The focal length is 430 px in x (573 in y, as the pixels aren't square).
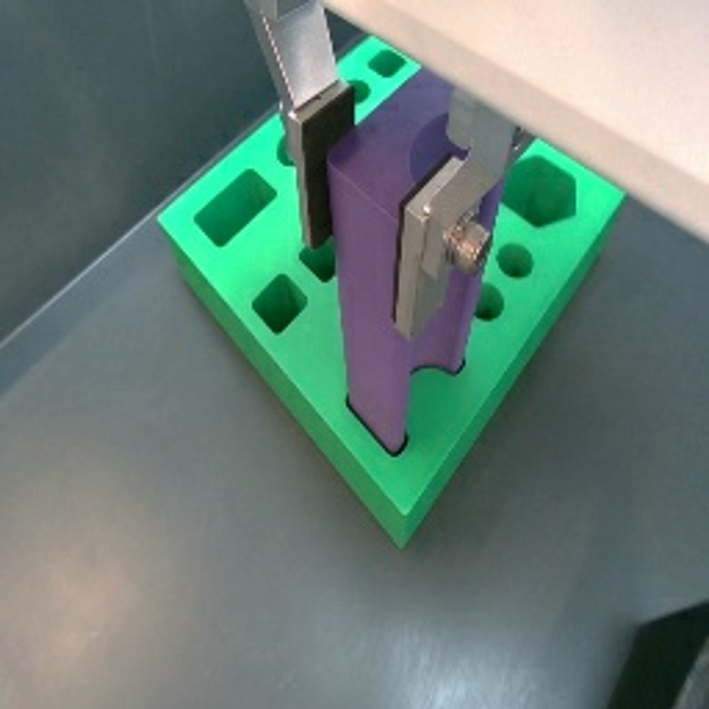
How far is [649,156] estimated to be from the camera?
6.1 centimetres

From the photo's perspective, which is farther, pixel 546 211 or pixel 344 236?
pixel 546 211

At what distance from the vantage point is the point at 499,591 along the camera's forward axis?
23.2cm

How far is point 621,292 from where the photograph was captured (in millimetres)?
306

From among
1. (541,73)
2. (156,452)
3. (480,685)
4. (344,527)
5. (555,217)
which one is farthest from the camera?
(555,217)

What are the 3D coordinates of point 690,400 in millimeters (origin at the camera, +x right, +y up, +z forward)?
(217, -22, 269)

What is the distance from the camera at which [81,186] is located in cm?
33.3

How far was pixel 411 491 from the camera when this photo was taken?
20.7 cm

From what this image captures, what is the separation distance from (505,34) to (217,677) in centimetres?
24.5

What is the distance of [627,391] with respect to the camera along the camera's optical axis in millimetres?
275

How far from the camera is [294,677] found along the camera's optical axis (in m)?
0.222

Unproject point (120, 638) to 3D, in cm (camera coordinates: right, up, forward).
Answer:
(-12.4, -11.7, 23.5)

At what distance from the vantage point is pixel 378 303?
14.7 cm

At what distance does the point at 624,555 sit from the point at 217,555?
8.99 inches

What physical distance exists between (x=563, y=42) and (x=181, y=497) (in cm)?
26.3

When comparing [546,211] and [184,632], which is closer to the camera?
[184,632]

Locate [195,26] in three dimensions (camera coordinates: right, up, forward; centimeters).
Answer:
(-12.5, 20.3, 35.3)

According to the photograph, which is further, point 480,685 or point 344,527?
point 344,527

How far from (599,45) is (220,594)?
24.9 centimetres

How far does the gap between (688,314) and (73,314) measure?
450mm

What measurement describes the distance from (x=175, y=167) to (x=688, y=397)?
1.341 feet

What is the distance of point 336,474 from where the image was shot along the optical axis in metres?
0.266

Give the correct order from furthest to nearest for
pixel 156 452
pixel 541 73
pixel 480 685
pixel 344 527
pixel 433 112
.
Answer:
pixel 156 452 → pixel 344 527 → pixel 480 685 → pixel 433 112 → pixel 541 73
